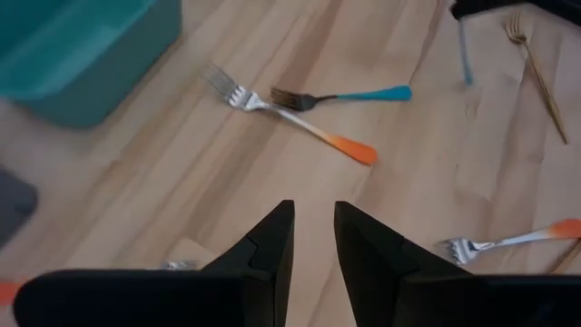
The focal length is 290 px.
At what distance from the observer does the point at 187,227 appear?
0.267 meters

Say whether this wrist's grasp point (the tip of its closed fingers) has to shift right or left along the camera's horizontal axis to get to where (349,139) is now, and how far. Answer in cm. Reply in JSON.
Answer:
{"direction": "right", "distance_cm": 5.3}

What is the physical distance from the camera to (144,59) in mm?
291

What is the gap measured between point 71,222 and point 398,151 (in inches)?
12.85

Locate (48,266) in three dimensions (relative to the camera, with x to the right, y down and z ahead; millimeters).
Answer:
(-202, 83, 240)

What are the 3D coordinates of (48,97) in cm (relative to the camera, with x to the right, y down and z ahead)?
(-18.0, -5.1, 21.5)

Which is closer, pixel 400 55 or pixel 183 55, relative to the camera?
pixel 183 55

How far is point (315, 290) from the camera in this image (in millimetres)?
265

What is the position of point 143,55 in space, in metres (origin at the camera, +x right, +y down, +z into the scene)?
(-0.146, -0.108, 0.286)

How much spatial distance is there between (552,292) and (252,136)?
11.28 inches

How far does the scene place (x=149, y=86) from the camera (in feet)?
1.019

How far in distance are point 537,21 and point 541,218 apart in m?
0.316

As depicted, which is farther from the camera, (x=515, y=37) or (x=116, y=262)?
(x=515, y=37)

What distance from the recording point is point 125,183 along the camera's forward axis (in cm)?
27.3

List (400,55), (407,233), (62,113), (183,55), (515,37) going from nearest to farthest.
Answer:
(62,113) < (407,233) < (183,55) < (400,55) < (515,37)

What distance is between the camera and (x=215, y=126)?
12.05 inches

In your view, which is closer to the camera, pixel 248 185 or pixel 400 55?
pixel 248 185

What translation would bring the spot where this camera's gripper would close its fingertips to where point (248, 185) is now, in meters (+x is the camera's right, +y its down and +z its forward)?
(-0.053, 0.000, 0.180)

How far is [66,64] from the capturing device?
0.302 m

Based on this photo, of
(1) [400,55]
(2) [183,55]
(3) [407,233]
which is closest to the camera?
(3) [407,233]

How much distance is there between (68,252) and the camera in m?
0.246

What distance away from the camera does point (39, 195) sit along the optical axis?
0.258 metres

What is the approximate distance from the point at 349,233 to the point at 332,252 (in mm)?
203

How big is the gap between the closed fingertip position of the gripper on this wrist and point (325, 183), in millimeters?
194

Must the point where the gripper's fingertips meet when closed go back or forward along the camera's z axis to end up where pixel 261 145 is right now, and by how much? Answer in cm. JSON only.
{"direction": "forward", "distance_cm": 19.7}

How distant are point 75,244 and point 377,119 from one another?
320 mm

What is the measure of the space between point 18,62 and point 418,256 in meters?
0.399
